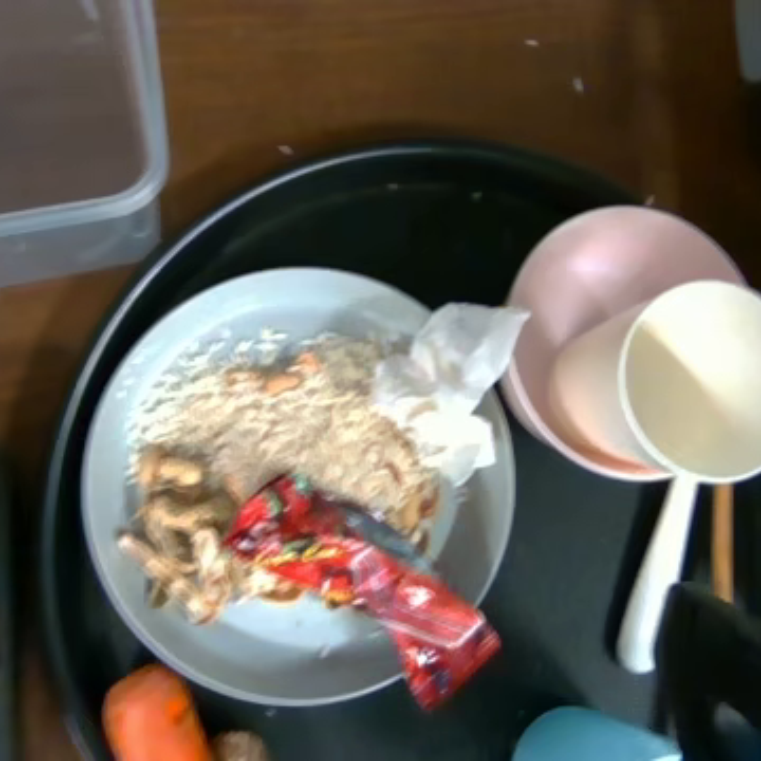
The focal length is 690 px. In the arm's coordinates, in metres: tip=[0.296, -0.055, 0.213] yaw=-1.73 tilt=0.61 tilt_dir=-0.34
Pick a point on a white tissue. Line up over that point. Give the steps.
White tissue: at (430, 381)
Going straight down, the gripper lands at: (269, 531)
Error right in the image ~ 0.066 m
Error up in the image ~ 0.062 m
Image right, in the arm's axes = (cos(yaw), sin(yaw)) = (cos(-1.73), sin(-1.73)) = (-0.159, -0.987)
Image up, in the arm's axes = (-sin(yaw), cos(yaw)) = (0.987, -0.159)
Move = error right * image right + error up * image up = 0.066 * (-0.159, -0.987) + 0.062 * (0.987, -0.159) = (0.051, -0.075) m
Goal = tip + move = (0.296, -0.055) + (0.051, -0.075) = (0.347, -0.130) m
Distance to move = sqrt(0.051**2 + (-0.075)**2) = 0.091 m
Lined up already (within 0.02 m)? 0.091 >= 0.02, so no
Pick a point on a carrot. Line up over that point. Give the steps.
Carrot: at (153, 730)
Going straight down, the gripper lands at: (269, 531)
Error right in the image ~ -0.043 m
Error up in the image ~ -0.076 m
Image right, in the arm's axes = (cos(yaw), sin(yaw)) = (cos(-1.73), sin(-1.73)) = (-0.159, -0.987)
Image up, in the arm's axes = (-sin(yaw), cos(yaw)) = (0.987, -0.159)
Move = error right * image right + error up * image up = -0.043 * (-0.159, -0.987) + (-0.076) * (0.987, -0.159) = (-0.068, 0.055) m
Goal = tip + move = (0.296, -0.055) + (-0.068, 0.055) = (0.228, 0.000) m
Distance to move = sqrt((-0.068)**2 + 0.055**2) = 0.087 m
Lined up already (within 0.02 m)? 0.087 >= 0.02, so no
